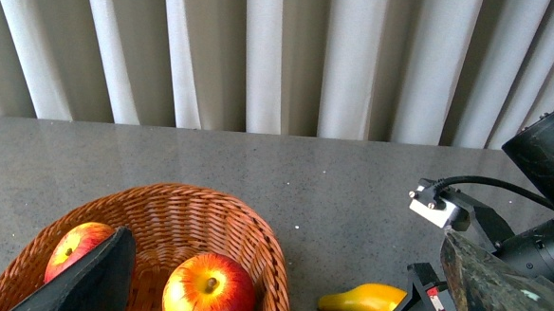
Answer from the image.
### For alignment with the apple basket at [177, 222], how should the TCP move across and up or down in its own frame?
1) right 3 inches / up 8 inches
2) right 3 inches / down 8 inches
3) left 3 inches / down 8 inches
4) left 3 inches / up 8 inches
3

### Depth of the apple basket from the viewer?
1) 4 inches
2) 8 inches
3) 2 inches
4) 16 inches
4

